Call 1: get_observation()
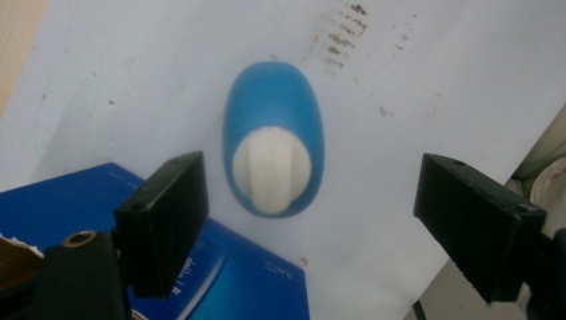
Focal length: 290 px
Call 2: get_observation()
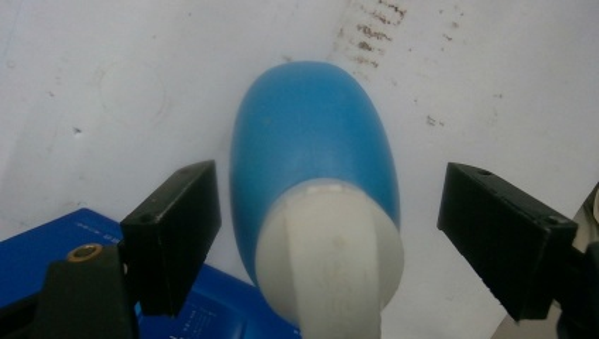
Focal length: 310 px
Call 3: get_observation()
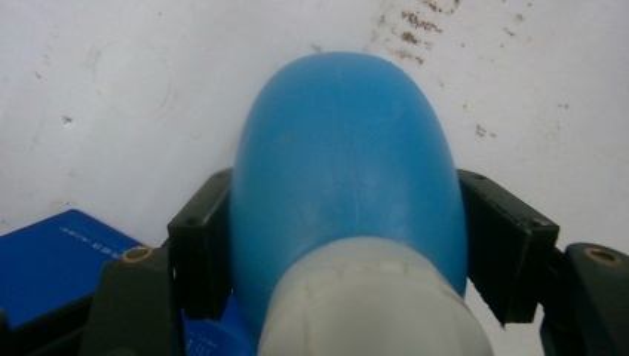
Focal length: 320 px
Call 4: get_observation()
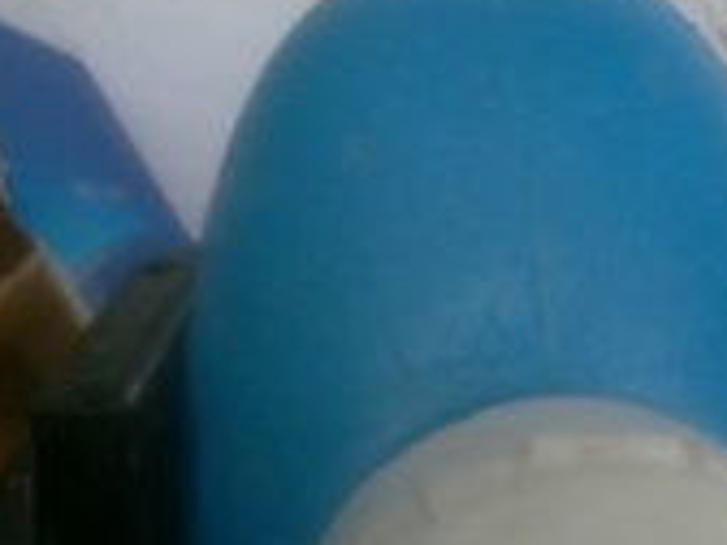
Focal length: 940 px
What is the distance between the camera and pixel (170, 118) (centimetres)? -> Approximately 41.5 centimetres.
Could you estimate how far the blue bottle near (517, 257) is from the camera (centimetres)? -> Approximately 7.4 centimetres.
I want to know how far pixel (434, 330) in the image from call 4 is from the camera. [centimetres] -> Approximately 7.2 centimetres.
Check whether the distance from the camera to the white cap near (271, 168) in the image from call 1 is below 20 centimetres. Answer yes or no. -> Yes.
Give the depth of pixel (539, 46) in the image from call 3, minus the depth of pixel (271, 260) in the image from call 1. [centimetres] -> -10.2 centimetres.
